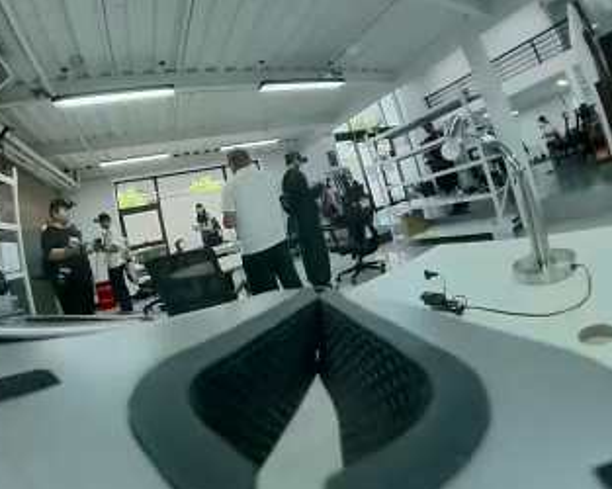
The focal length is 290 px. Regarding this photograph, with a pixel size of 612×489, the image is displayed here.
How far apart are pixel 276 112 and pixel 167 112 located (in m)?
1.718

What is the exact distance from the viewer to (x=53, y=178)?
3916mm

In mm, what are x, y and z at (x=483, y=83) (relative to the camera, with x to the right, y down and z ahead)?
(2230, -1856, 2901)

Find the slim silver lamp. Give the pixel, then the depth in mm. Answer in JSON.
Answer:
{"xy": [544, 268], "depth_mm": 544}

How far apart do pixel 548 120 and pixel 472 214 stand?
2278 millimetres

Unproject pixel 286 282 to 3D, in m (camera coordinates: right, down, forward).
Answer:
(-0.148, 0.293, 2.337)

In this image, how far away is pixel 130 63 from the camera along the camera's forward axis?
237.0 cm

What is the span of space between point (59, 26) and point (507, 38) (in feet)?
18.857

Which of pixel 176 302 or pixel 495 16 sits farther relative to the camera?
pixel 495 16

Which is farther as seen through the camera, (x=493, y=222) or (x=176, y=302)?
(x=493, y=222)

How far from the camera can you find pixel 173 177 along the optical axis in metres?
4.602

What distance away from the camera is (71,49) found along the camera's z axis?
6.186 ft

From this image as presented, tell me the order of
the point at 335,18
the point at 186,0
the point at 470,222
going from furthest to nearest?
the point at 470,222
the point at 335,18
the point at 186,0

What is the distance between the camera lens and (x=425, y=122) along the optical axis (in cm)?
377.5

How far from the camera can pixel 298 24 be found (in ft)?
7.827

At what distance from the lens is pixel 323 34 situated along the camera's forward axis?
2650 millimetres

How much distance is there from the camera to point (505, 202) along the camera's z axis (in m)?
3.303

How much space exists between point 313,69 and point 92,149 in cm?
352.2
